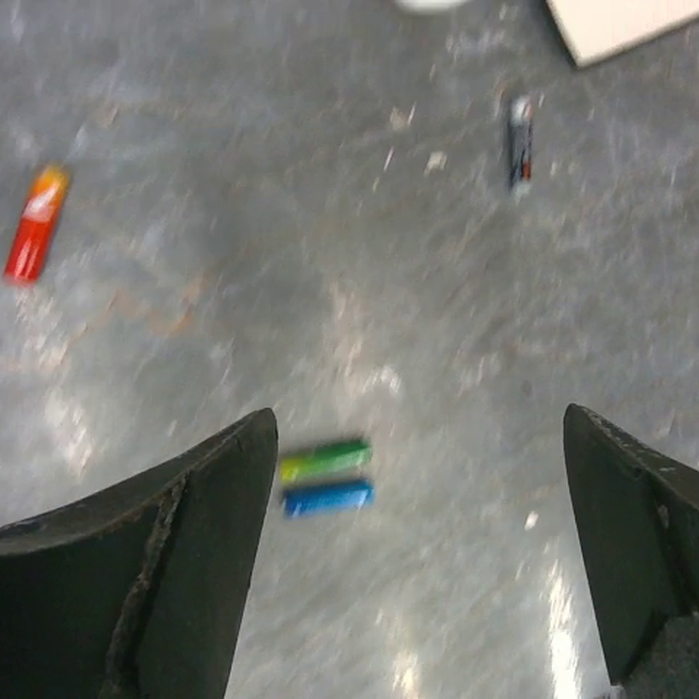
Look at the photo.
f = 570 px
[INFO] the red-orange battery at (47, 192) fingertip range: 16.2 centimetres
